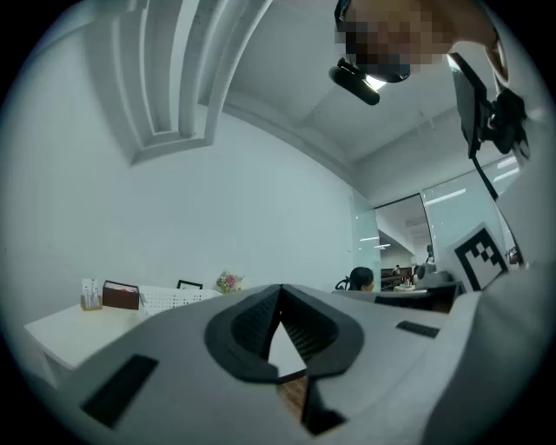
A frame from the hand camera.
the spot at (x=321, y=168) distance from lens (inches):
68
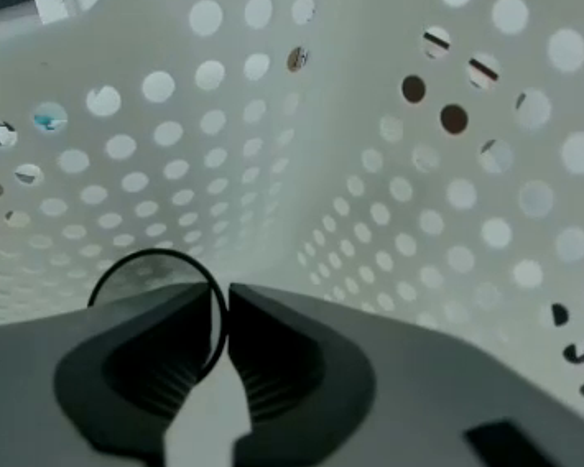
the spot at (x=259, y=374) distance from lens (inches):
4
